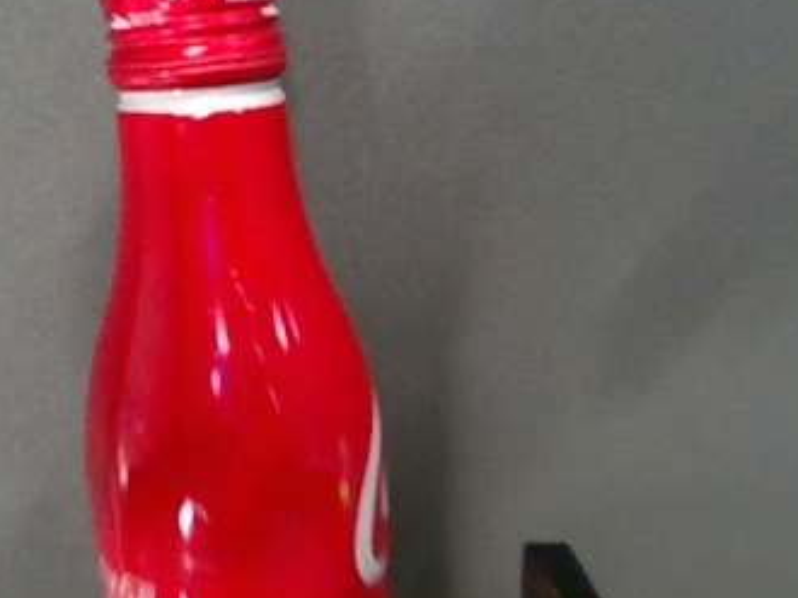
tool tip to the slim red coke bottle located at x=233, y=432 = 4cm.
